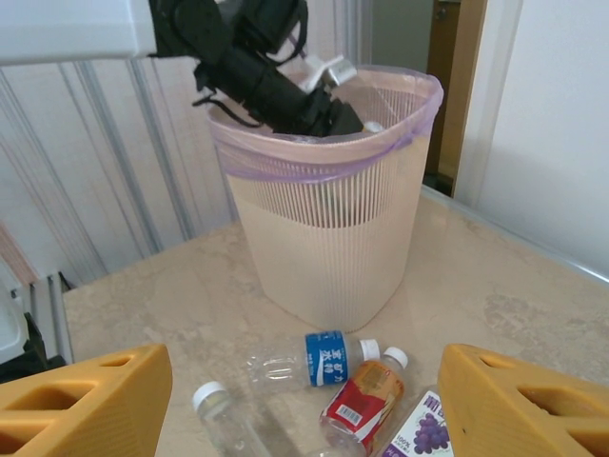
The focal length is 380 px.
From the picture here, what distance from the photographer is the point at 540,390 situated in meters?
0.070

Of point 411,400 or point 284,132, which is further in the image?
point 411,400

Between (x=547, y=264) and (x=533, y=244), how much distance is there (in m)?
0.052

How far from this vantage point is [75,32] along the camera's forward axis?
0.936ft

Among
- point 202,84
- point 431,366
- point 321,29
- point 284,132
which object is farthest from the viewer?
point 321,29

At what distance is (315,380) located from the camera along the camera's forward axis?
44.0 centimetres

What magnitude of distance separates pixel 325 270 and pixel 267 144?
17.5 centimetres

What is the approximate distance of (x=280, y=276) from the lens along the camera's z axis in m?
0.528

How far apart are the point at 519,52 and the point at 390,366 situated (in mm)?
568

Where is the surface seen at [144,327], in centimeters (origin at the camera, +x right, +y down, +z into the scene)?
(-24.5, 15.8, 57.8)

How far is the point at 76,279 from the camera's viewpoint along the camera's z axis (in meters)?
0.733

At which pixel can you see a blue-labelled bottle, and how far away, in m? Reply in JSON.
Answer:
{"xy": [324, 357], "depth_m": 0.440}

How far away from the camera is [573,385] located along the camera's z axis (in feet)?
0.229

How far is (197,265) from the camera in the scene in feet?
2.256

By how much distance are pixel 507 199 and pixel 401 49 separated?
74.36 inches

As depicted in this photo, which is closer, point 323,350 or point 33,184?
point 323,350

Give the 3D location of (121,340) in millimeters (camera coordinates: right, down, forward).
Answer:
(-273, 172, 561)

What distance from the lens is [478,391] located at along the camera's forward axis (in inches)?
2.94
